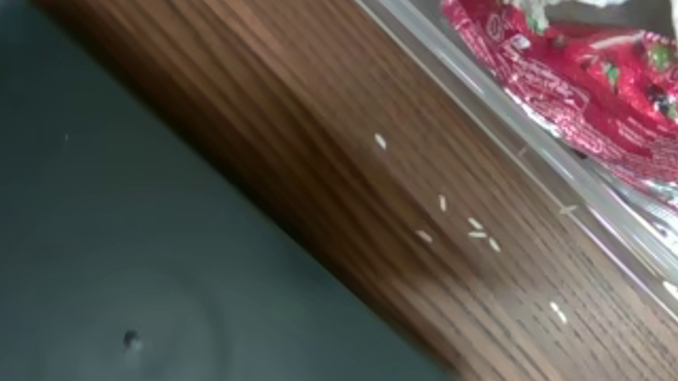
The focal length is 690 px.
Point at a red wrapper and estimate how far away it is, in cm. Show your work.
Position in the image: (592, 79)
Edge pixels: (563, 141), (638, 30)
Apparent size = sqrt((638 - 563)**2 + (141 - 30)**2) = 134 px
Actual size ~ 4.5 cm
Distance from the camera = focal length * actual size / apparent size = 690 * 4.5 / 134 = 23.2 cm
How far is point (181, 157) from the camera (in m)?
0.274
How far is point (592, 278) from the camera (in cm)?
28.0
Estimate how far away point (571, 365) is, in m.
0.288
